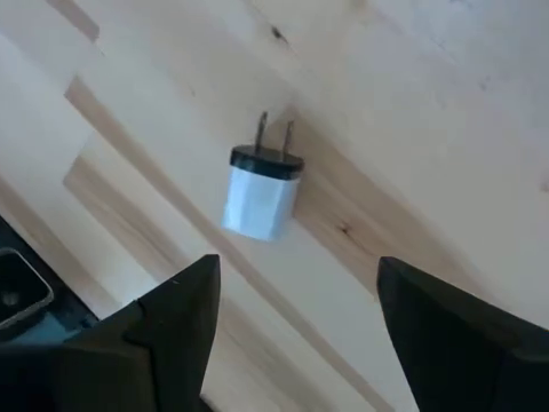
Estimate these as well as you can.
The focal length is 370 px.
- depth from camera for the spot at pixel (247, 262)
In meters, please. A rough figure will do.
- I'd estimate 0.19 m.
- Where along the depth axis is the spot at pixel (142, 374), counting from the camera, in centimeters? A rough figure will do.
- Its depth is about 6 cm.
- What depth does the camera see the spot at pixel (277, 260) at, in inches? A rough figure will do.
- Approximately 7 in.
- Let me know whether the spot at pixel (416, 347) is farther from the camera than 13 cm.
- No.
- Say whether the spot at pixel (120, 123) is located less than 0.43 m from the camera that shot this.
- Yes.
